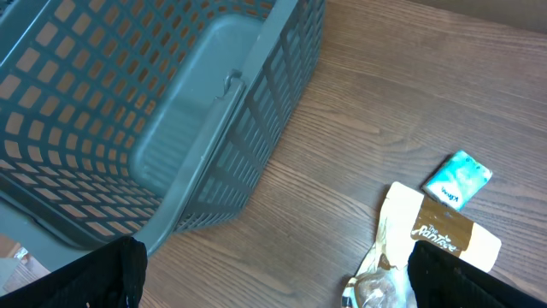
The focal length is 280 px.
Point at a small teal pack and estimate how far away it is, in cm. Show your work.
Location: (462, 175)
Opposite edges: (438, 201), (476, 161)
Span in the image = √((476 - 438)² + (201 - 161)²) = 55 px
Actual span ≈ 7.6 cm
Distance = focal length · actual span / span in the image = 280 · 7.6 / 55 = 38.7 cm
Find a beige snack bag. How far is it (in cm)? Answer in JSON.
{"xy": [416, 219], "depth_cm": 35.8}
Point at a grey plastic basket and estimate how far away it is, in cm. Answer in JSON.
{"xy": [152, 85], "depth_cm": 47.3}
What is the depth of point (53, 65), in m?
0.335
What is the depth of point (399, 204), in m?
0.373
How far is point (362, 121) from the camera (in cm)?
45.6
